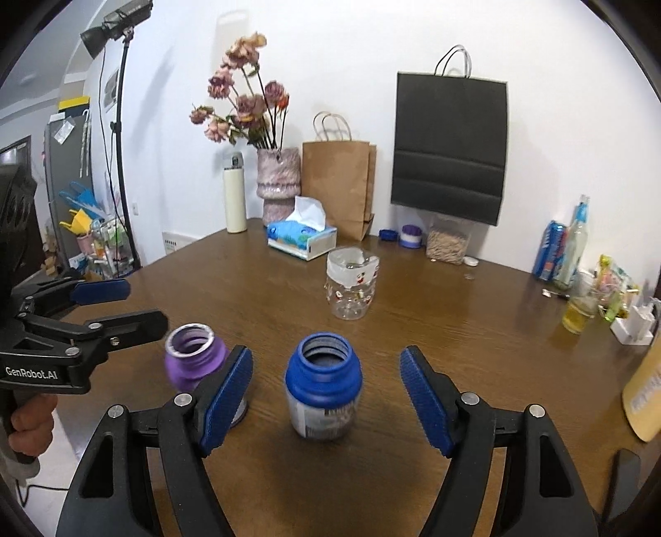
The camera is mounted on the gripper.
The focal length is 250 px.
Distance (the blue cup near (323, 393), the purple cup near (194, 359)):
99 mm
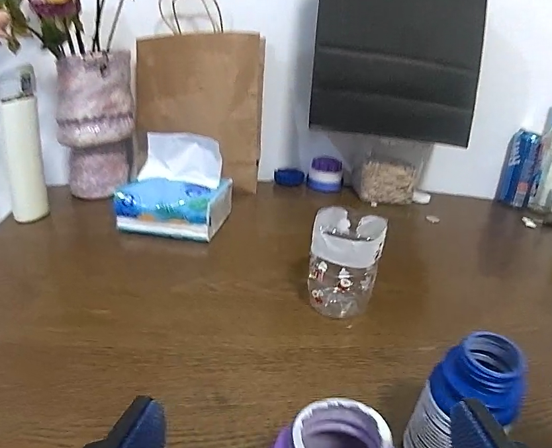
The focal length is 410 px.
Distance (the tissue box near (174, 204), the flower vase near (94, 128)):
217 mm
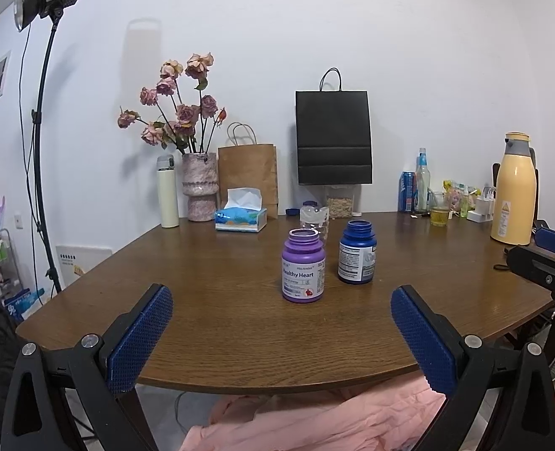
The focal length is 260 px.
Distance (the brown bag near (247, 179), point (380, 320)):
697 mm
